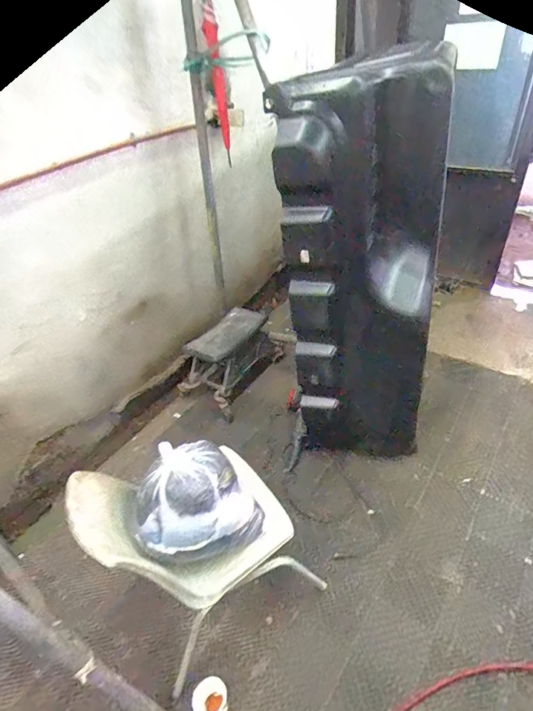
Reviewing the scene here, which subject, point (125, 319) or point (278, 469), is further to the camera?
point (125, 319)

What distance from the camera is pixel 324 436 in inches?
74.24

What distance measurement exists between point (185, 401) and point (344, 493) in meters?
0.99

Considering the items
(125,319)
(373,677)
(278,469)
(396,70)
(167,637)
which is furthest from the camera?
(125,319)

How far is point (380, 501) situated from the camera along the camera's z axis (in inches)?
69.14

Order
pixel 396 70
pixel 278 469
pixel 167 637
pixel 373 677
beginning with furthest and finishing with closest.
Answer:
pixel 278 469
pixel 167 637
pixel 373 677
pixel 396 70

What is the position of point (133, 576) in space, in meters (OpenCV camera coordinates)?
(-0.507, 0.840, 1.597)

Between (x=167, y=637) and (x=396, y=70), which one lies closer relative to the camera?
(x=396, y=70)

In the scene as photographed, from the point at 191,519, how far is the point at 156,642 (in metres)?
0.59

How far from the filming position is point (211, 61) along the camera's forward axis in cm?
200.2

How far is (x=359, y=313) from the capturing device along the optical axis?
1.62 metres

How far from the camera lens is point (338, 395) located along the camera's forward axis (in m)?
1.77

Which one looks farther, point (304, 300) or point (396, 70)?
point (304, 300)

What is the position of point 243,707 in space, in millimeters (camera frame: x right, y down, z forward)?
(-70, 1060, 1263)

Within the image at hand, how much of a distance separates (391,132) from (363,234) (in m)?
0.31

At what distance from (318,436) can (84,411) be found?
1186 mm

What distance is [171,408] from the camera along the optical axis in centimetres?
228.2

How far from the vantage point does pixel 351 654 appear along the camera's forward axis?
1.35 metres

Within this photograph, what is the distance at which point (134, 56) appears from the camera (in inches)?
73.26

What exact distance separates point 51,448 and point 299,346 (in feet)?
4.44

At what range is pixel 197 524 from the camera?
3.937 ft

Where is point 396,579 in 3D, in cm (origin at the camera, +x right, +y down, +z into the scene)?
(47.3, 81.7, 153.2)

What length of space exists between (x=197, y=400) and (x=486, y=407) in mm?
1513
